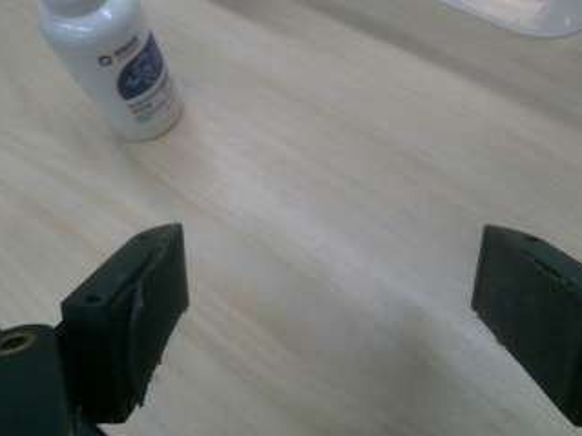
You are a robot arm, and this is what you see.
[request] Range to the point at (x=447, y=396)?
[reply] roughly 117mm
[request] Range to the point at (x=396, y=159)?
[reply] roughly 150mm
[request] Range to the point at (x=358, y=114)?
[reply] roughly 159mm
[request] Range to the point at (x=95, y=265)?
[reply] roughly 138mm
[request] Range to the point at (x=473, y=103)?
[reply] roughly 158mm
[request] Range to the point at (x=362, y=77)?
[reply] roughly 166mm
[request] the camera and the point at (x=10, y=177) more than 200mm apart?
[reply] no
[request] Based on this photo, what's the distance between the point at (x=396, y=159) and the point at (x=358, y=114)?
[reply] roughly 25mm
